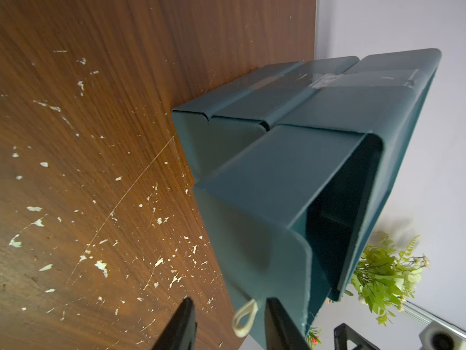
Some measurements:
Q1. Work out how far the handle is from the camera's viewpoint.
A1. 138 millimeters

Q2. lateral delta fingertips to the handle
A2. right by 10 millimeters

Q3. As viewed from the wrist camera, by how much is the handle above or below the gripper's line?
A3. down by 56 millimeters

